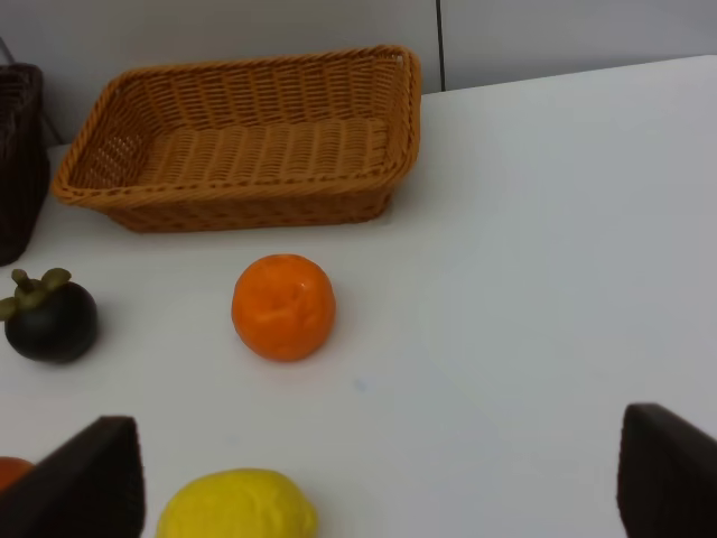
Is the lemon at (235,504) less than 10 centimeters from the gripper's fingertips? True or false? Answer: false
